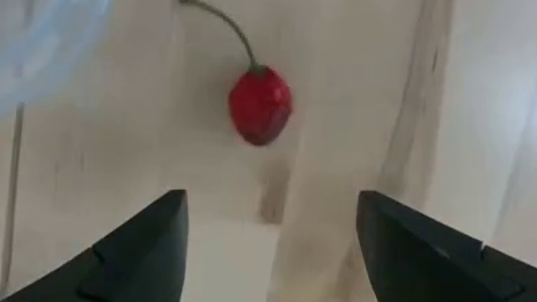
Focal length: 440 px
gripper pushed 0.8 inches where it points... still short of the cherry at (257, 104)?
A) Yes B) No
A) Yes
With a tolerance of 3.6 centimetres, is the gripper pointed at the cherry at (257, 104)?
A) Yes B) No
A) Yes
